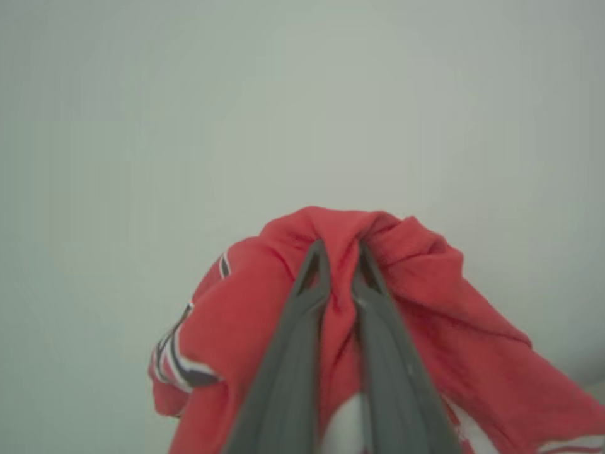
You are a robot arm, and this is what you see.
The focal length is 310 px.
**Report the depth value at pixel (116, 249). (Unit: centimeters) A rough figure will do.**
approx. 46 cm

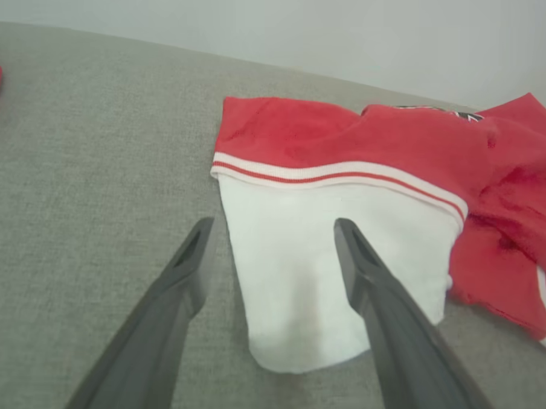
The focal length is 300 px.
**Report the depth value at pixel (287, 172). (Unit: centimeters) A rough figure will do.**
approx. 18 cm

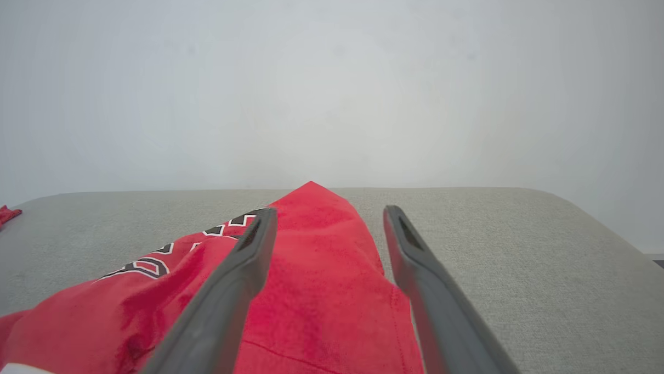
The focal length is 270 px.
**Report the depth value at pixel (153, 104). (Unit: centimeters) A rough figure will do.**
approx. 64 cm

